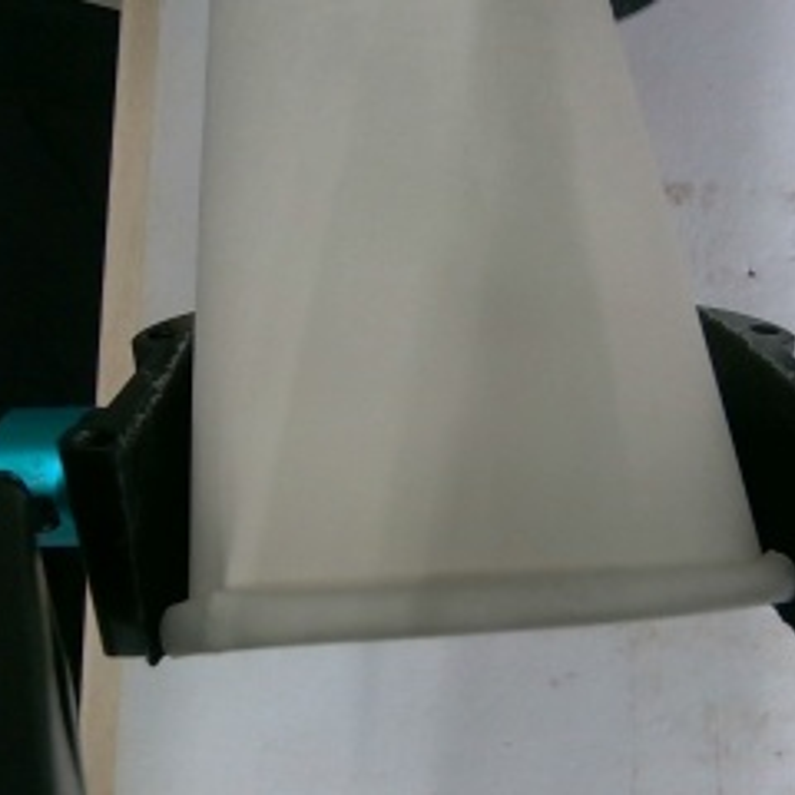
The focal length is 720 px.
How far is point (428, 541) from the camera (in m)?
0.080
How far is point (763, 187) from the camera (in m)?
0.212
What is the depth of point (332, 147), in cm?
9.6
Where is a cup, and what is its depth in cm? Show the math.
Position in the image: (458, 382)
Opposite edges: (197, 327), (700, 327)
Span in the image = 700 - 197 = 503 px
Actual span: about 6.4 cm
Depth = focal length * actual span / span in the image = 720 * 6.4 / 503 = 9.2 cm
